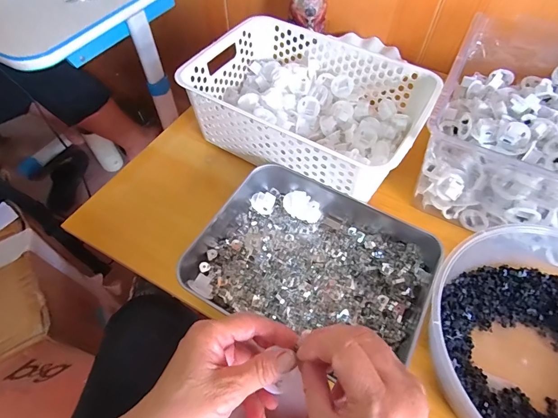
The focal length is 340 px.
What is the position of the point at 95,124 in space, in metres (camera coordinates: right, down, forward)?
(-0.555, -0.257, 1.030)

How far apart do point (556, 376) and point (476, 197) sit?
0.673ft

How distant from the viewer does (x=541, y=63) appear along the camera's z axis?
1.696 ft

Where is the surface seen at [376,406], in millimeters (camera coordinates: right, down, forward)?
(53, 108, 186)

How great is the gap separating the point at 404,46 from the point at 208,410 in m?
0.683

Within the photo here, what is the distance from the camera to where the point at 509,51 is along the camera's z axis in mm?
527

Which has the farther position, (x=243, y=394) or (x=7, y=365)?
(x=7, y=365)

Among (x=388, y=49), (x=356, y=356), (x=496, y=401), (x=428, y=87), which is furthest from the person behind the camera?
(x=388, y=49)

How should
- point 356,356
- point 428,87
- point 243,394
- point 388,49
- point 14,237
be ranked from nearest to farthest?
point 356,356 → point 243,394 → point 428,87 → point 14,237 → point 388,49

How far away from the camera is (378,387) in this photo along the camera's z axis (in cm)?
19.2

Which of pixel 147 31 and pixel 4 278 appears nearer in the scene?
pixel 4 278

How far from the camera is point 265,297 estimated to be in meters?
0.389

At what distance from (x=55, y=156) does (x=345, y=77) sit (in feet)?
3.687

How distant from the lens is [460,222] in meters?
0.451

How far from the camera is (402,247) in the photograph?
1.385 feet

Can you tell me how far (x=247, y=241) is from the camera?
0.432 metres

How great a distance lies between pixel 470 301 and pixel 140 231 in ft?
1.518

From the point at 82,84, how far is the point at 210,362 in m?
0.801

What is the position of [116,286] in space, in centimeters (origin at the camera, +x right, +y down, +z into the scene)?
(-38.9, 18.5, 81.3)

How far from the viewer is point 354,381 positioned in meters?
0.193

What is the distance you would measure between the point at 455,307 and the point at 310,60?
1.330ft

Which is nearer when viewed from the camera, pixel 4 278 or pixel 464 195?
pixel 464 195

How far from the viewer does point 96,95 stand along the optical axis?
0.850 m
